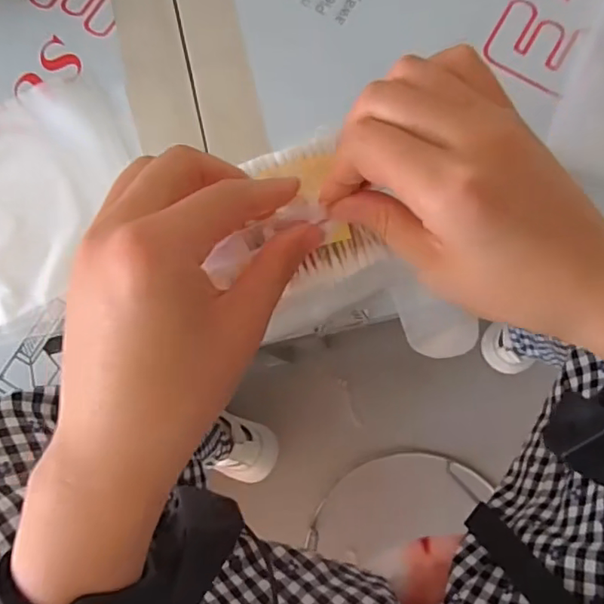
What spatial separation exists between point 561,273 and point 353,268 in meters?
0.093

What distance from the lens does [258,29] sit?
499 millimetres

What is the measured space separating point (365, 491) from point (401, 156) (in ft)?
2.478

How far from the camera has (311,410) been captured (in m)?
0.893

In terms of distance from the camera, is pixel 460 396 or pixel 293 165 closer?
pixel 293 165

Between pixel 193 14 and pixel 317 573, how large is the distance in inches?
19.76

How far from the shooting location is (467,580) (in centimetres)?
40.3

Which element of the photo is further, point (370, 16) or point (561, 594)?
point (370, 16)

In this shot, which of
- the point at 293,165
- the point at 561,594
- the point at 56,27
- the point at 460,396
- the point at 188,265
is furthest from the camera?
the point at 460,396

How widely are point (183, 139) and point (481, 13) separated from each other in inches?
11.54

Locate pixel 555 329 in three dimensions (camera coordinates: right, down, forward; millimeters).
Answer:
(99, 11, 202)

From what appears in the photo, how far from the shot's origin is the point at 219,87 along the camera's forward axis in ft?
1.621

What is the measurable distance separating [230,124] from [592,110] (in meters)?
0.316

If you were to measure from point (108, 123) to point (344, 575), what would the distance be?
1.433 ft

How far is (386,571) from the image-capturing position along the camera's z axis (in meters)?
0.437

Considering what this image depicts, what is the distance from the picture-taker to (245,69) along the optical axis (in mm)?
493

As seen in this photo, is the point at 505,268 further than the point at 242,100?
No

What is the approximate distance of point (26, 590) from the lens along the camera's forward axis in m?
0.187

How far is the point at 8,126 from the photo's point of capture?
1.661ft

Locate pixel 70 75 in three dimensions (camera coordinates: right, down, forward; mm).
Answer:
(-213, -210, 511)

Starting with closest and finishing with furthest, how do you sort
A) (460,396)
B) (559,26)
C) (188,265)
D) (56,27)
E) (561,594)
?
(188,265) → (561,594) → (559,26) → (56,27) → (460,396)

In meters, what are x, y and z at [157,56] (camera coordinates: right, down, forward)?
(-0.132, -0.228, 0.506)

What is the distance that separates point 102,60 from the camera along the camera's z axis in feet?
1.671
